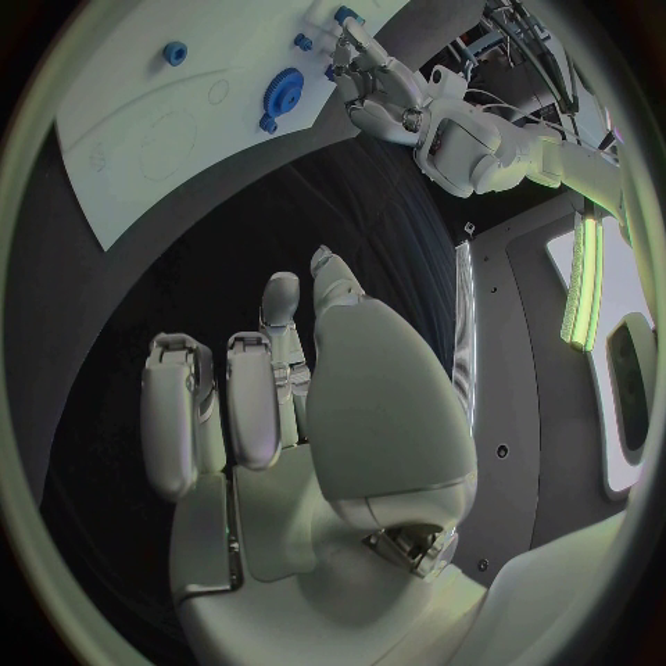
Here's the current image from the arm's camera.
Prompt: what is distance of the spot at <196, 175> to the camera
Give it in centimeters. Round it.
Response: It's roughly 17 cm from the lens.

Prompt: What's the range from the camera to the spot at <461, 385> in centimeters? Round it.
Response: It's about 127 cm away.

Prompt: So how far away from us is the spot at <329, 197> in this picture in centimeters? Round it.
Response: I'd say 76 cm.

